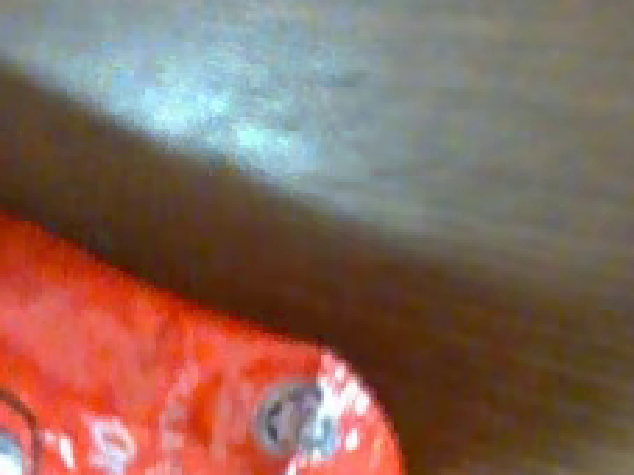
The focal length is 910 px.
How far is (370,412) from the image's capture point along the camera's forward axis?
3.70 inches

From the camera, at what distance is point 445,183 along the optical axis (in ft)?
0.272

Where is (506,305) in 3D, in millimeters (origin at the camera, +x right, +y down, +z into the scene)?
(18, 6, 84)

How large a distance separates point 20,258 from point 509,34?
0.068 m

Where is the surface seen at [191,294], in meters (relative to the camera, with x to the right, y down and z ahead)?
(-0.015, 0.007, 0.111)

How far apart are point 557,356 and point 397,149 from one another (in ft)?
0.079

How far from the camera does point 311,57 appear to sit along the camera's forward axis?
0.284ft

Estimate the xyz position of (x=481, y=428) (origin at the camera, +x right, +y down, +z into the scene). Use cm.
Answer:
(1.7, 2.0, 9.1)

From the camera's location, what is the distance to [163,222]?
0.110 m

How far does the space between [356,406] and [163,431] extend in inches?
0.82

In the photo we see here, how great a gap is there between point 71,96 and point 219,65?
0.084 feet

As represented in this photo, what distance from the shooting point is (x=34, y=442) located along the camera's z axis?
0.102 m

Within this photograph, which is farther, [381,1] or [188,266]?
[188,266]

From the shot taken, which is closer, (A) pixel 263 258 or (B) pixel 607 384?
(B) pixel 607 384

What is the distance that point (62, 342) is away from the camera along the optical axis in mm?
104

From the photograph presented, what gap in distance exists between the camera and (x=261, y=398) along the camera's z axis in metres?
0.094

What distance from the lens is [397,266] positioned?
0.090 m

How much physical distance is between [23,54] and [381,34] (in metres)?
0.053

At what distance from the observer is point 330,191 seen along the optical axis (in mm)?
92

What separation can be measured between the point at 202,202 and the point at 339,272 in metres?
0.019

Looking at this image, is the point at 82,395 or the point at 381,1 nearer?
the point at 381,1
